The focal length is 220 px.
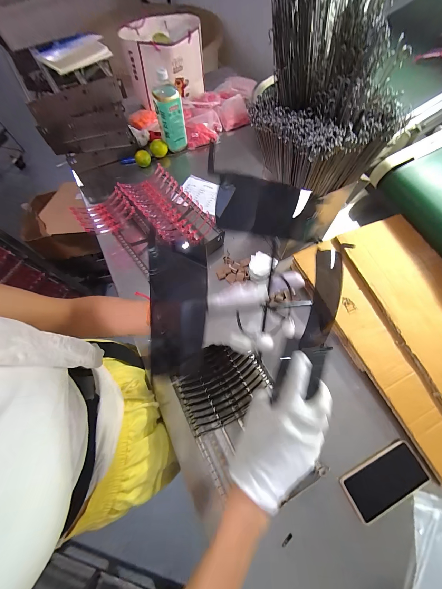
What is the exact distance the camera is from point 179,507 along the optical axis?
1.12 meters

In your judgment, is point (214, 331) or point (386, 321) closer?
point (214, 331)

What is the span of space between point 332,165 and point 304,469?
465 millimetres

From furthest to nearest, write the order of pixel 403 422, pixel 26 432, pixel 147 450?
pixel 403 422 → pixel 147 450 → pixel 26 432

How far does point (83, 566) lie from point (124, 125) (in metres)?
1.78

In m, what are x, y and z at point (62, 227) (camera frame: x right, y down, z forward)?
(-0.789, -0.335, 1.115)

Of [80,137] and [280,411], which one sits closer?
[280,411]

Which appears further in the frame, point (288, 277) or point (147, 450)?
point (147, 450)

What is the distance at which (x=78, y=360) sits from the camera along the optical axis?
260 mm

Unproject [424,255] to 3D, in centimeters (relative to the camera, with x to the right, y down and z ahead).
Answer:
(54.8, -10.5, 60.2)

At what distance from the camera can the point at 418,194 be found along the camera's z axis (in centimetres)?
60.2

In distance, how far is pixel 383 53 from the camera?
12.26 inches

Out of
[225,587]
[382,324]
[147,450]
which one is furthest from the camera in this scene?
[382,324]

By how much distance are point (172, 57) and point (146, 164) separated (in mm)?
379

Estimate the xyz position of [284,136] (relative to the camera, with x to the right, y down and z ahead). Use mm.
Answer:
(112, -279, 396)

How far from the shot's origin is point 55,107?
0.66m

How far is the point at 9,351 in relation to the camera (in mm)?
184

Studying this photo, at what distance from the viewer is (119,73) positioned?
35.79 inches

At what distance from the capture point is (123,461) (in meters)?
0.35

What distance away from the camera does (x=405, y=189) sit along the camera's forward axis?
0.62 m

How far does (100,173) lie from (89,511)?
985 mm

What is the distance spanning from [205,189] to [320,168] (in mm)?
462

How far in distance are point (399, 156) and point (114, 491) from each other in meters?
0.99
